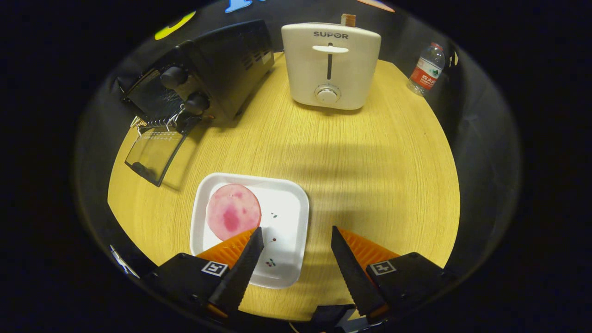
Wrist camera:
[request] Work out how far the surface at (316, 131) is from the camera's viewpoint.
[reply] around 213 millimeters
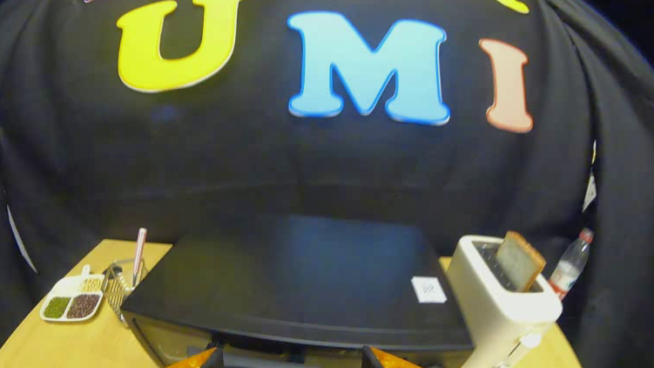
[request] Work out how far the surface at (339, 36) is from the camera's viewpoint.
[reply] around 558 millimeters
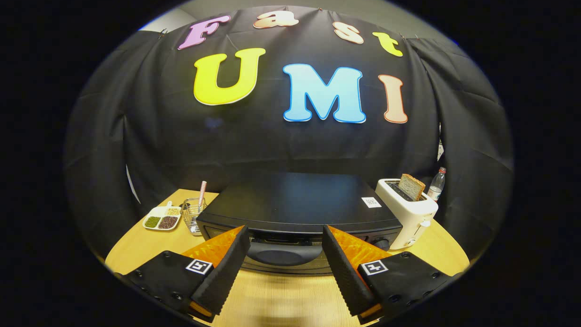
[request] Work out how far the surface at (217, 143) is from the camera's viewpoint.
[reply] around 556 millimeters
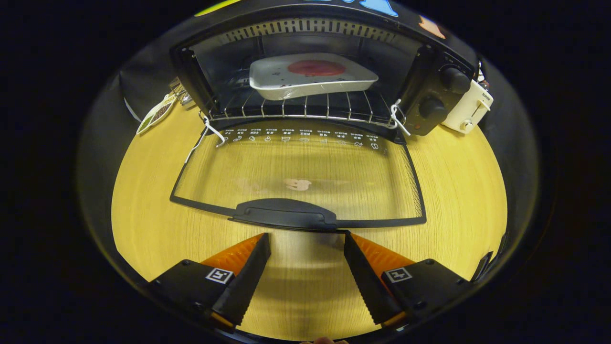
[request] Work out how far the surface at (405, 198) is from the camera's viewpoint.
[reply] around 159 millimeters
